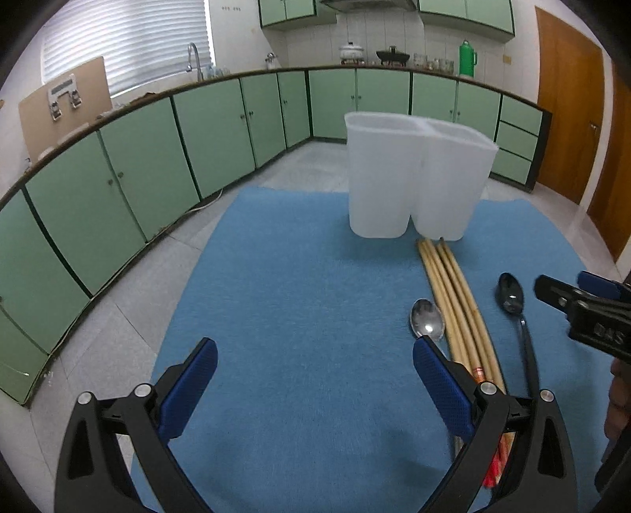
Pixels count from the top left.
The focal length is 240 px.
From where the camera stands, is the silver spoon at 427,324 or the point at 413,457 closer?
The point at 413,457.
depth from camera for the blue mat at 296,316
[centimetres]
About 19.6 cm.
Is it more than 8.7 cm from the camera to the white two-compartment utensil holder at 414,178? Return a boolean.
True
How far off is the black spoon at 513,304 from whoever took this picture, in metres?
It's about 0.167 m away.
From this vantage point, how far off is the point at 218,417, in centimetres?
That's 13.8 cm.
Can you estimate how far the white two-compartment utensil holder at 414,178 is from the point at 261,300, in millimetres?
179 mm
